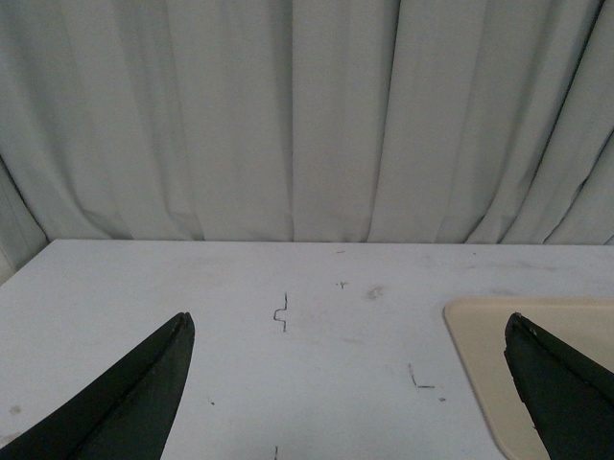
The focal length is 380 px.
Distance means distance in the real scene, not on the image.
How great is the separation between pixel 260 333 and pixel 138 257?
0.26 meters

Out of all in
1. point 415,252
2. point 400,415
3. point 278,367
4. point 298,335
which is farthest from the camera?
point 415,252

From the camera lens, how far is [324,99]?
1.525 ft

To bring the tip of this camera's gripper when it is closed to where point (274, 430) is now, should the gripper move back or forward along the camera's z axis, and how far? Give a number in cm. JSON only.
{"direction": "forward", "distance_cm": 24.5}

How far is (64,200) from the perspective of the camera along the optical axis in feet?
1.87

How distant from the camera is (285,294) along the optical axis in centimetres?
51.0

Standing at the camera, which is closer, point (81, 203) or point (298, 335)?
point (298, 335)

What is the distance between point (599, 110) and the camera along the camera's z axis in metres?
0.47

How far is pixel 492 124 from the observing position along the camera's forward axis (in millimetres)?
496

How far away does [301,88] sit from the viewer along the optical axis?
0.46m

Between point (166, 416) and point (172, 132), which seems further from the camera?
point (172, 132)

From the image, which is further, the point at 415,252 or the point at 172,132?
the point at 415,252

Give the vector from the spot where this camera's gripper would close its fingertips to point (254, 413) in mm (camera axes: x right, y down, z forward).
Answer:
(-58, 148, 260)

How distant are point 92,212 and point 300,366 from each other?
409 millimetres

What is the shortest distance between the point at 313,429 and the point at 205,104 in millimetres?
385

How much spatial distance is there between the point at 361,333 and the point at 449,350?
0.326ft

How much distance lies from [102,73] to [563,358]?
1.732 ft

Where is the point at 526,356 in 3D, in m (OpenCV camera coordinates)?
(0.052, 0.029, 0.090)

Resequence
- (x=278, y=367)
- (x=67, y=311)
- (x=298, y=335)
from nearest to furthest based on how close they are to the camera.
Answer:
1. (x=278, y=367)
2. (x=298, y=335)
3. (x=67, y=311)

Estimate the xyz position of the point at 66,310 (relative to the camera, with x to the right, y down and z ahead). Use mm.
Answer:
(-306, 96, 484)

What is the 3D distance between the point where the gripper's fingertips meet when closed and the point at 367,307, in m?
0.40

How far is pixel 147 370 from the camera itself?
0.08m

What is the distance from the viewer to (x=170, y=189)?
555 millimetres

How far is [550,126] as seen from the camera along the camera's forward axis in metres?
0.49

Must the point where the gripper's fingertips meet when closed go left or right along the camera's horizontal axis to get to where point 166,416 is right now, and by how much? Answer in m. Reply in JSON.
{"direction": "left", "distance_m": 0.041}

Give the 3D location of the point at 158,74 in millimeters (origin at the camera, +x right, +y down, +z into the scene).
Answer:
(-181, -197, 465)

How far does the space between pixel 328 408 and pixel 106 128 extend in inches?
17.07
